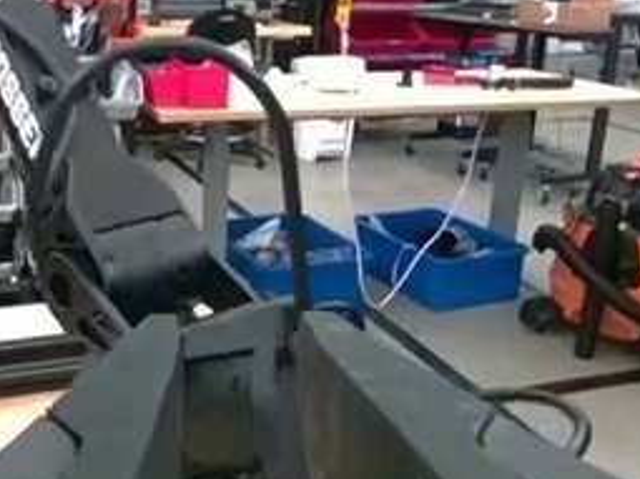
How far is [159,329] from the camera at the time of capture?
0.097 meters

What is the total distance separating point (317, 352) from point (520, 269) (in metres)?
2.985

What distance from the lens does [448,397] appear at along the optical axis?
82 millimetres

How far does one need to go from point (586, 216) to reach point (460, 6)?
78.60 inches

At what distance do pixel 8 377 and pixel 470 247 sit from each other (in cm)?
251.1

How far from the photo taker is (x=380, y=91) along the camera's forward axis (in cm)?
268.3

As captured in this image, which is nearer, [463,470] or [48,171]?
[463,470]

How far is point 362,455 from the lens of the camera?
3.29 inches

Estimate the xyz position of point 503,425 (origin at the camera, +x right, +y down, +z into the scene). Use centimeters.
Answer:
(1.6, 1.6, 7.7)

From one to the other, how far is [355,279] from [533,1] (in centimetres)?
170.1

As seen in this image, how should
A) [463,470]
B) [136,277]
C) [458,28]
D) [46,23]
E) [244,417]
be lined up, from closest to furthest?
[463,470]
[244,417]
[136,277]
[46,23]
[458,28]

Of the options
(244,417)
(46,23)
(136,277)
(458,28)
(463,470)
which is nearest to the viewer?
(463,470)

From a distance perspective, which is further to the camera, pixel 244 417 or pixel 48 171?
pixel 48 171

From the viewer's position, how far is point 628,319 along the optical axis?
2.626 metres

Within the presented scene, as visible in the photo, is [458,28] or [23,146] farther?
[458,28]

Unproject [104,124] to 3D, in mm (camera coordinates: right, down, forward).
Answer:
(-108, -58, 391)

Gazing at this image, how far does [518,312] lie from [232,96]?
1239 mm

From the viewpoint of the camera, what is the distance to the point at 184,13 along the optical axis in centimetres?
412.5

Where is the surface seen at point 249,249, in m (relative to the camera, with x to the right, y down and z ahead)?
(-0.255, 0.034, 2.857)

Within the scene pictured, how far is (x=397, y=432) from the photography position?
75mm

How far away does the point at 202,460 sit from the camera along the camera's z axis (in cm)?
32.8

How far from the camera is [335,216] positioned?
11.248ft
